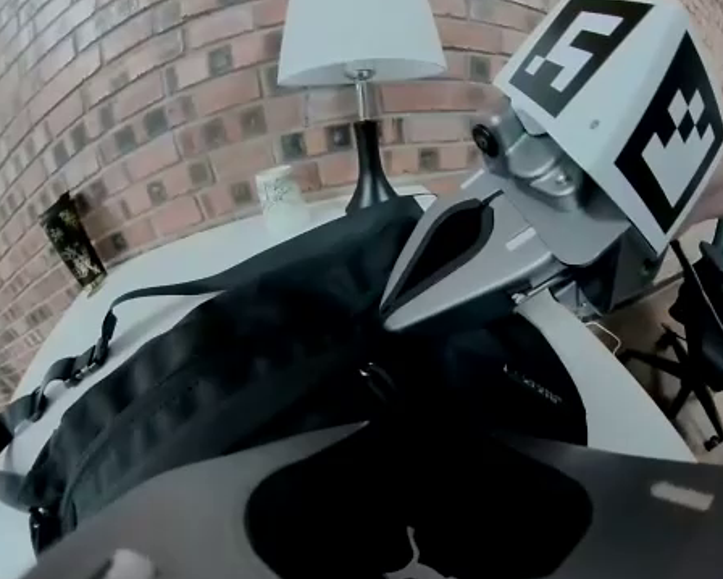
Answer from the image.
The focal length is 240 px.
Tell me how far it is between the spot at (575, 199) and the bag near (244, 341). -> Best guess: 0.168m.
From where this photo was taken, how far away is the bag near (244, 341)? -> Estimated at 0.130m.
If you measured straight from the spot at (454, 131) to the spot at (546, 202) with a ruler, what would you get? -> They're about 0.451m apart.
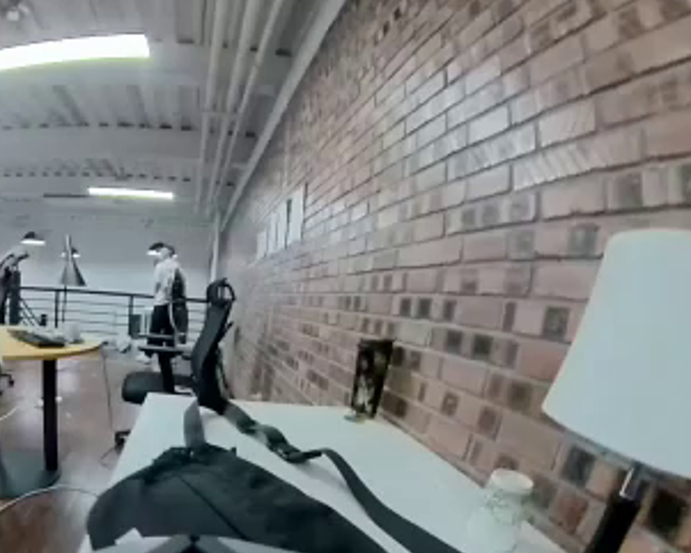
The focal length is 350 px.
Tell me how far it is between the spot at (350, 409) and the bag near (212, 494). -> Best guess: 0.644m.
From where this photo was taken, how far away is the bag near (212, 494)? -> Estimated at 0.292m.
If you measured straight from the spot at (297, 184) to the spot at (288, 180) with a ruler, what would you get? -> They're about 0.242m apart.
